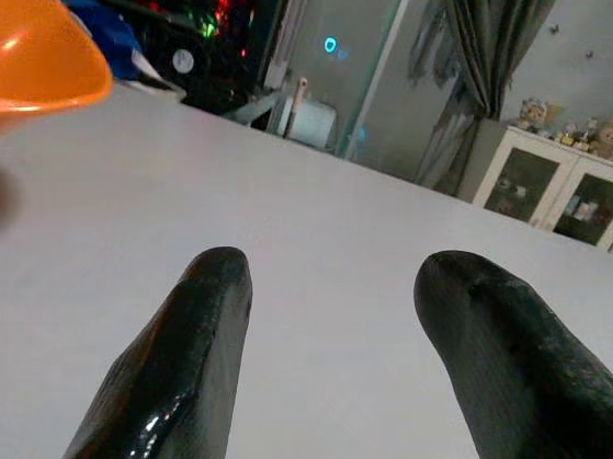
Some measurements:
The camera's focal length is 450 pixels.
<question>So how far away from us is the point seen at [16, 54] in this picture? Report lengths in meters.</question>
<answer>Estimated at 0.279 meters.</answer>
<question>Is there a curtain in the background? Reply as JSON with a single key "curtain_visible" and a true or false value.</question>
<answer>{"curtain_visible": true}</answer>
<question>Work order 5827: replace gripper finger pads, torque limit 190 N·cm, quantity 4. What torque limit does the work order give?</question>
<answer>190 N·cm</answer>
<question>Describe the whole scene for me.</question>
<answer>Two dark gripper fingers reach over a plain, pale surface, with part of a bright orange object at the upper left. Behind it are a gathered drape, a glass panel and a pale cabinet with dark door panels and small figures on top. Some colored lights glow near the top left.</answer>
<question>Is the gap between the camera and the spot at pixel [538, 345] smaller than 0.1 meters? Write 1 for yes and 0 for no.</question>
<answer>1</answer>
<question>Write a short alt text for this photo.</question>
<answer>Two dark gripper fingers over a bare pale surface in a room.</answer>
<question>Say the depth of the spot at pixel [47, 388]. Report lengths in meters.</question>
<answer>It's roughly 0.146 meters from the lens.</answer>
